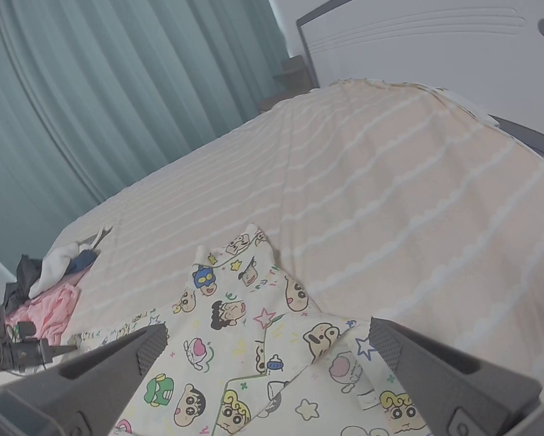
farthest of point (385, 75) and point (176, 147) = Point (176, 147).
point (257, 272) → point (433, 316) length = 25.3 centimeters.
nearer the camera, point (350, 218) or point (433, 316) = Point (433, 316).
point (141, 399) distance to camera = 21.5 centimeters.
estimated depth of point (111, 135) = 121.8 centimeters.
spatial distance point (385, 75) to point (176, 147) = 133.0 centimeters.
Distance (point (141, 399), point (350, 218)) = 41.6 centimeters.
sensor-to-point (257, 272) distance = 34.8 centimeters.
